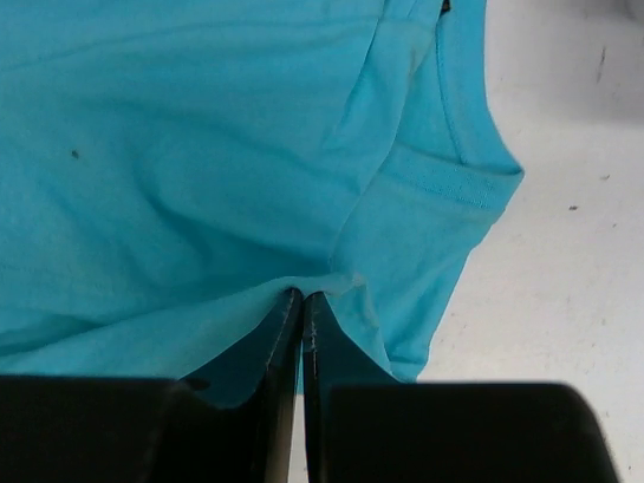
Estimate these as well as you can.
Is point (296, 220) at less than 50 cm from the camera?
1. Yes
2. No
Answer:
1
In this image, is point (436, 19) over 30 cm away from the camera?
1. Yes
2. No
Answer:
2
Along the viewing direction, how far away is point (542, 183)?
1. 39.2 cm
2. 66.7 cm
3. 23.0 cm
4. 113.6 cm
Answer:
3
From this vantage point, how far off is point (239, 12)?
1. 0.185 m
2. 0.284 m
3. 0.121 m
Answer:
1
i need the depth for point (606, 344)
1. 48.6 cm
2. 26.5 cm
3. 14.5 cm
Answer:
2
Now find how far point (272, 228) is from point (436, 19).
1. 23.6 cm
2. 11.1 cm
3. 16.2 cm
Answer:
2
